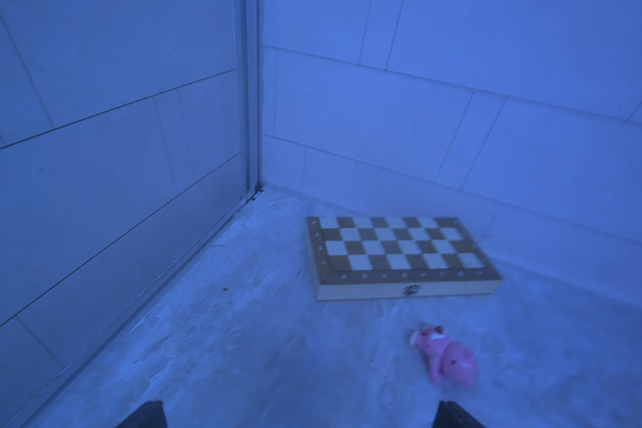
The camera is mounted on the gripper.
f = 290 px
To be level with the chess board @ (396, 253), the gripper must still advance 271 mm.
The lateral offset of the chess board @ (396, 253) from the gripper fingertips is 130 mm to the right.
